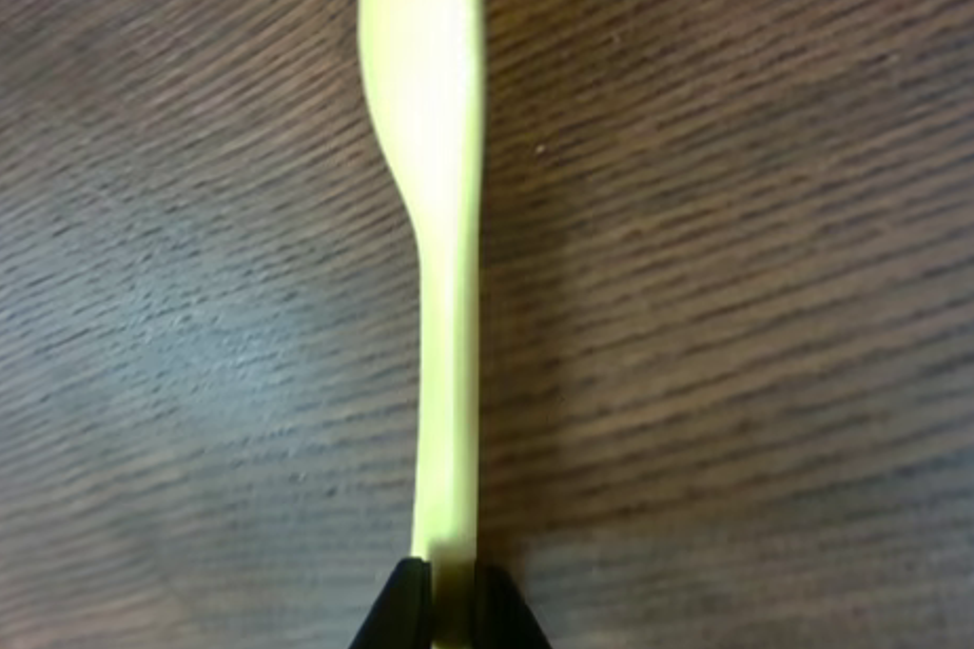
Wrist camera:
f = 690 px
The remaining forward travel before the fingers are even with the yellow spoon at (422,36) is 0.031 meters.
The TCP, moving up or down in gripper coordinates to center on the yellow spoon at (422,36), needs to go 0.070 meters up.
